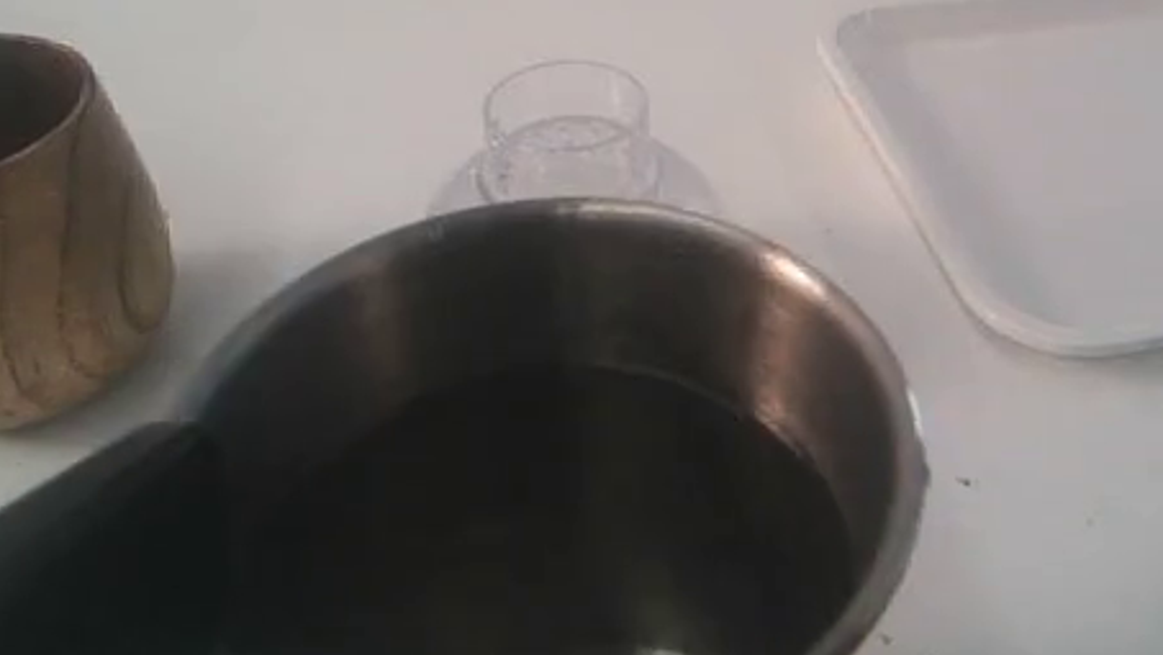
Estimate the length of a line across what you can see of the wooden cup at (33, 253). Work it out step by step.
True span: about 9.3 cm
Edge pixels: (33, 39), (33, 425)
Span in pixels = 425 - 39 = 386 px
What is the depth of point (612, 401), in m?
0.185
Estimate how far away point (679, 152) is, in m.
0.404
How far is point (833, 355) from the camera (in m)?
0.166
